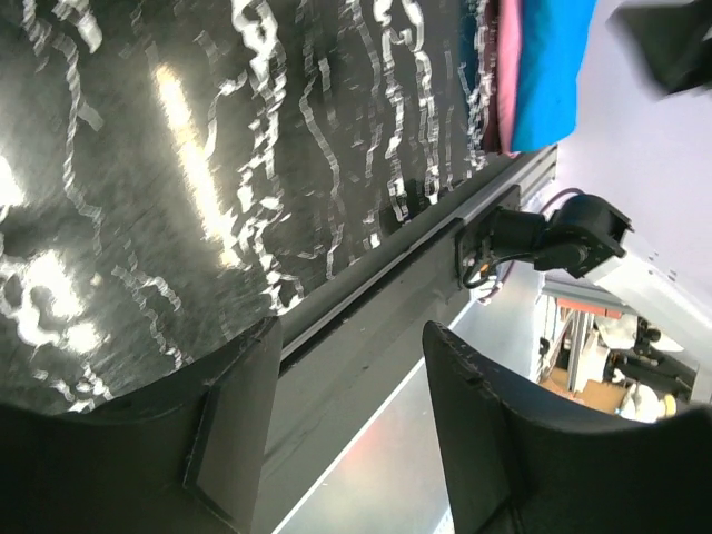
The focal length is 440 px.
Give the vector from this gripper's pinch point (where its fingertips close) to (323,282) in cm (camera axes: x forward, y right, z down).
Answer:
(18.3, -2.4, -1.1)

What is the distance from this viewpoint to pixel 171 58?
207 millimetres

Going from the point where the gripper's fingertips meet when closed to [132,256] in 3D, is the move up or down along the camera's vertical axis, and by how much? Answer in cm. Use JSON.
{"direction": "up", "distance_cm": 2.7}

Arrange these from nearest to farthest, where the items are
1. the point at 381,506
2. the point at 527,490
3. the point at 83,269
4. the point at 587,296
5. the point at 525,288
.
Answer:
the point at 527,490 → the point at 83,269 → the point at 381,506 → the point at 525,288 → the point at 587,296

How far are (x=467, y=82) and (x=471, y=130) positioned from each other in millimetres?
52

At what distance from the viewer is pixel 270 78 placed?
0.26m

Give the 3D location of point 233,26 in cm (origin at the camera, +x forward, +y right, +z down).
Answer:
(22.9, -6.6, -13.1)

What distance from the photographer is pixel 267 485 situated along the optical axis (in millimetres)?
320

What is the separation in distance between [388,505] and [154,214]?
0.44 metres

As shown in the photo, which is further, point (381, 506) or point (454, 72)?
point (381, 506)

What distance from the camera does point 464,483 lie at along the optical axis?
0.09 m

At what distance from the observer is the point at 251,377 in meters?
0.11

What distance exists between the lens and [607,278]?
48.0 centimetres

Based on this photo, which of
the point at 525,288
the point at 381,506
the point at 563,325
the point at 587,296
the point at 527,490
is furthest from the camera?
the point at 563,325

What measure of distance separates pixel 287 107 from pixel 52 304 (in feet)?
0.55

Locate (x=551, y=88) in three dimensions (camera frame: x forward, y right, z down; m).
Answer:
(0.510, 0.230, -0.217)

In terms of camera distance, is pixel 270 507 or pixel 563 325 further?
pixel 563 325

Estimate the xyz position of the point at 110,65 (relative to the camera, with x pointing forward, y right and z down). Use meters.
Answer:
(0.187, -0.108, -0.090)

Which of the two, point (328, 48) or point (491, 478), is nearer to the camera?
point (491, 478)

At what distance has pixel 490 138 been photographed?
530mm

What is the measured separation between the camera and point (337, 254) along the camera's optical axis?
338mm

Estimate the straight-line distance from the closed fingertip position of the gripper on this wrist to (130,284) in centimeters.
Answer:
12.8

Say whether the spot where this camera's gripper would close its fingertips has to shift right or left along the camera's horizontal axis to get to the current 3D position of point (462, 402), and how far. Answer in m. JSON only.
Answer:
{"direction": "right", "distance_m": 0.025}

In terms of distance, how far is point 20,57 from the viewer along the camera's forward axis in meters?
0.16

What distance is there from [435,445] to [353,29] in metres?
0.50

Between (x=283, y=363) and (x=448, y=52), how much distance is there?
12.82 inches
